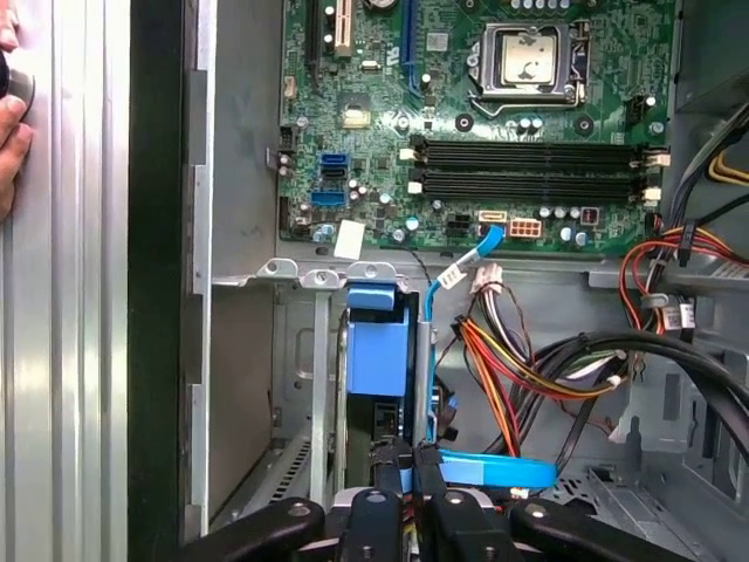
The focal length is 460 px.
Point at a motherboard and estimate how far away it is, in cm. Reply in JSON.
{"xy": [442, 120], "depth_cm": 30.0}
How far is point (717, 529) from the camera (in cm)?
23.0
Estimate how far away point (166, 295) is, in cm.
15.7
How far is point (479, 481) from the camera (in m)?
0.16
